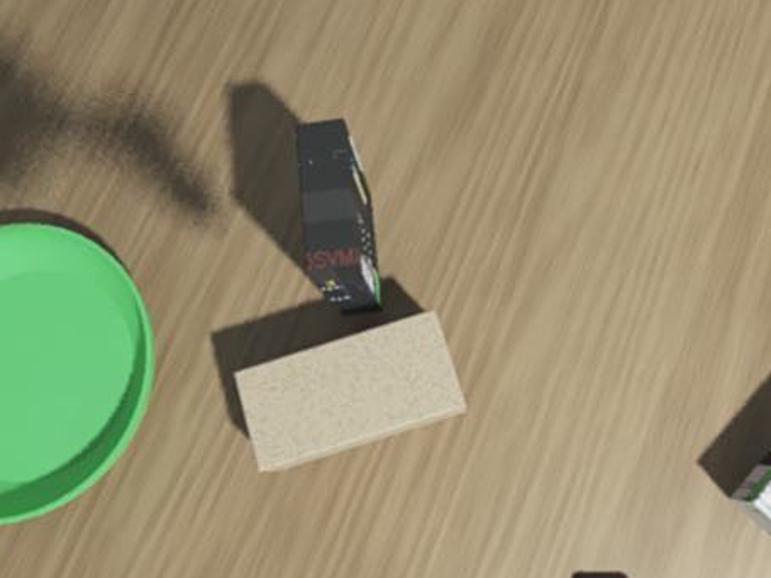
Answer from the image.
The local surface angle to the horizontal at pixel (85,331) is 0°.
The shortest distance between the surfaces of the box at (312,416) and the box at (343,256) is 0.014 m.
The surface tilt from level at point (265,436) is 0°.
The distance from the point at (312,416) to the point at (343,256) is 0.076 m.
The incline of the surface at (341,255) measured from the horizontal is 1°.
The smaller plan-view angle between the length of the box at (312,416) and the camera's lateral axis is 17°.
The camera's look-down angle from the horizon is 75°.
